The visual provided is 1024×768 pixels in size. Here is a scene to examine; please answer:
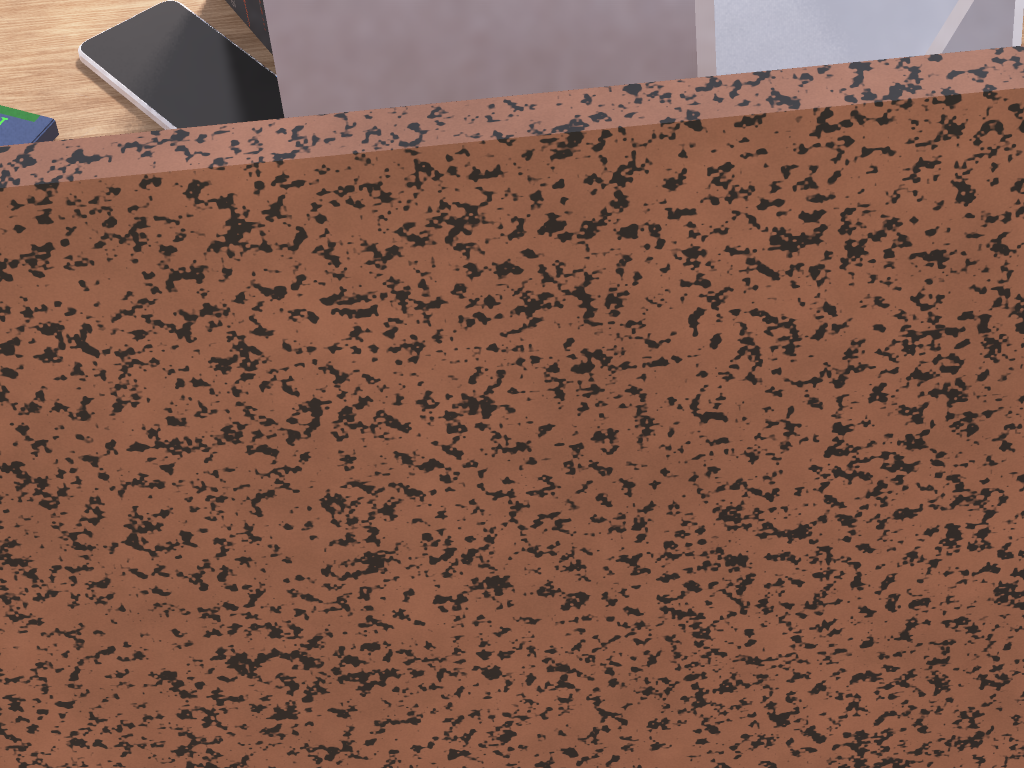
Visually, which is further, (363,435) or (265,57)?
(265,57)

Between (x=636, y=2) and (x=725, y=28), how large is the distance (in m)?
0.282

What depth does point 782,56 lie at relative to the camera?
1074mm

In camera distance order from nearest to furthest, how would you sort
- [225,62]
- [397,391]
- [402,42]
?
1. [397,391]
2. [402,42]
3. [225,62]

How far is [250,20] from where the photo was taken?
5.016ft

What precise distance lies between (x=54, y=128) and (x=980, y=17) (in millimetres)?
562

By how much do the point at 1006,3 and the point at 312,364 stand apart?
0.517 m

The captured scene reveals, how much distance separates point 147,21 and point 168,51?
3.6 centimetres

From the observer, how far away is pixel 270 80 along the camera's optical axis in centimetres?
148.6

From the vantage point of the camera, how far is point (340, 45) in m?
0.893

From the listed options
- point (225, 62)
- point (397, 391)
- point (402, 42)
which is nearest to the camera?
point (397, 391)

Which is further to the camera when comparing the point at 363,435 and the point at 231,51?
the point at 231,51

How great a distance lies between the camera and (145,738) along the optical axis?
0.919m

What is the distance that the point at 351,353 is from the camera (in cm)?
79.2

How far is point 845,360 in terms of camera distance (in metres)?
0.806

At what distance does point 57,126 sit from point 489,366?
29.41 inches

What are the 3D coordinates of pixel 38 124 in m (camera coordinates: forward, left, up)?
(1.469, 0.275, 0.151)

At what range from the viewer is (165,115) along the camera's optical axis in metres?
1.470

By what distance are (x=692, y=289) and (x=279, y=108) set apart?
722mm

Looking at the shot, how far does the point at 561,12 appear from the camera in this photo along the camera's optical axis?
833 mm

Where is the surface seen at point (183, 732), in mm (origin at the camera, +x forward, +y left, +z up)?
(918, 119, -127)

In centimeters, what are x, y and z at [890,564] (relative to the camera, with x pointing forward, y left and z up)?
(87.5, -13.1, -6.2)
